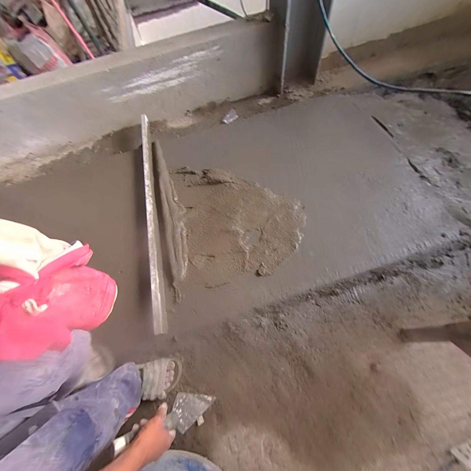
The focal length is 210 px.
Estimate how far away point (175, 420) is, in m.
0.484
